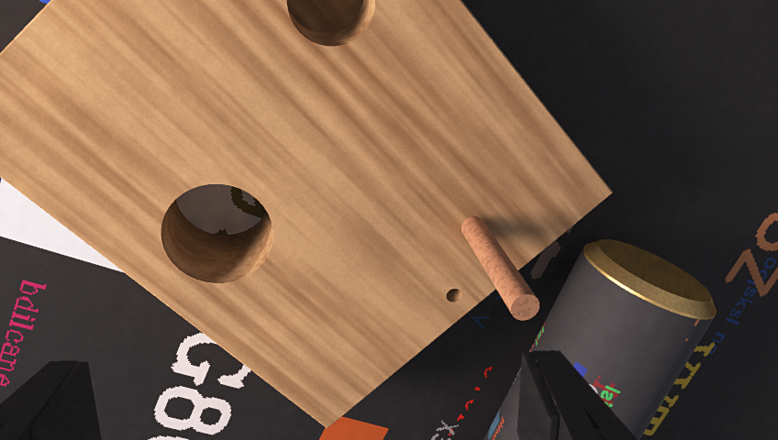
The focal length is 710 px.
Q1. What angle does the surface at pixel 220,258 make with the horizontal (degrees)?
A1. Approx. 90°

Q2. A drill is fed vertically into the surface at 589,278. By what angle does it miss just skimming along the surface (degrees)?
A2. Approx. 9°

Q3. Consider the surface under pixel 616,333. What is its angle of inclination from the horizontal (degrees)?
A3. Approx. 39°

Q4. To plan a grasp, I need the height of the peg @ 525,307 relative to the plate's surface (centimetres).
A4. Approx. 5.2 cm

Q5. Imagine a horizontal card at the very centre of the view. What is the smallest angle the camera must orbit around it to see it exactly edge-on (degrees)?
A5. Approx. 64°

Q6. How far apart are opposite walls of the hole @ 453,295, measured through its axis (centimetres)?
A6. Approx. 0.5 cm

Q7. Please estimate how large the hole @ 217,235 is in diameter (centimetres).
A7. Approx. 3.5 cm

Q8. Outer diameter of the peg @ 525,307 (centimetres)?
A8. Approx. 0.8 cm

